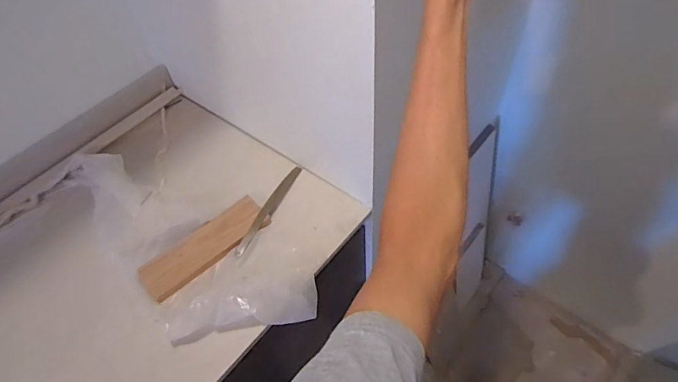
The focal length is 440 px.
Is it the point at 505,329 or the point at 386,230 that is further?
the point at 505,329

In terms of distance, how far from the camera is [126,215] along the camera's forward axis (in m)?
0.828

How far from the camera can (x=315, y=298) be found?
0.715 m

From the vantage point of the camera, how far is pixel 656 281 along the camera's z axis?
135.2cm

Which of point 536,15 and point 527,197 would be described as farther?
point 527,197

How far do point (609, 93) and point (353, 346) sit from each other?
1030 mm

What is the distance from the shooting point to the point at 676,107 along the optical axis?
0.978 meters

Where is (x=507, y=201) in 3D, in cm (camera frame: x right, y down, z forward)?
(56.2, 3.5, 146.9)

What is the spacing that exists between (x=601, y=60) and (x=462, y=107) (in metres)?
0.822

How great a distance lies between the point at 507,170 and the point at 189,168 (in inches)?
37.65

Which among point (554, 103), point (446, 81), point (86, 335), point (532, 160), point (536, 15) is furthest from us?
point (532, 160)

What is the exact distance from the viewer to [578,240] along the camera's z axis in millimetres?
1465

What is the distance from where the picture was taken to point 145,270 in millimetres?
754

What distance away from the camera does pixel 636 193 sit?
4.015 ft

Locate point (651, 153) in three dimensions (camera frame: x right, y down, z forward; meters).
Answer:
(0.788, -0.093, 1.113)

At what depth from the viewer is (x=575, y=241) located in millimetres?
1474

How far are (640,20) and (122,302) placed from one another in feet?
3.636

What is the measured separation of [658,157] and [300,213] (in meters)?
0.928

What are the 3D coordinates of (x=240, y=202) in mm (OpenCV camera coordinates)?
(-184, 22, 828)

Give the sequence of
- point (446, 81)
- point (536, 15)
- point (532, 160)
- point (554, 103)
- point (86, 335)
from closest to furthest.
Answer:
point (446, 81)
point (86, 335)
point (536, 15)
point (554, 103)
point (532, 160)

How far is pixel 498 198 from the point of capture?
146.7cm

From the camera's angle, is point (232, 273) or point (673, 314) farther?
point (673, 314)

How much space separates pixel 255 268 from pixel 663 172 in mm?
1062
